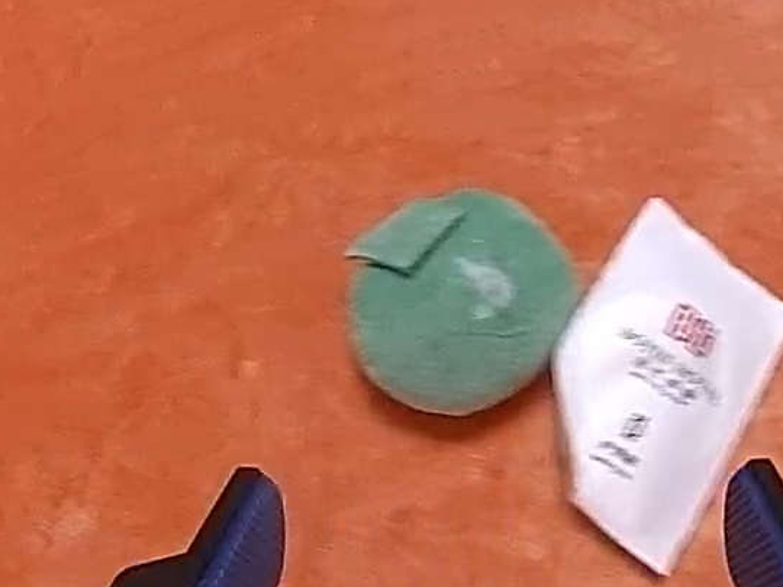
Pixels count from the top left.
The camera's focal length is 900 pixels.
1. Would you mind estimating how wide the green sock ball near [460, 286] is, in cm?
approximately 7.1cm
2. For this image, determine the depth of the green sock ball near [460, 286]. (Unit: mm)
approximately 251mm
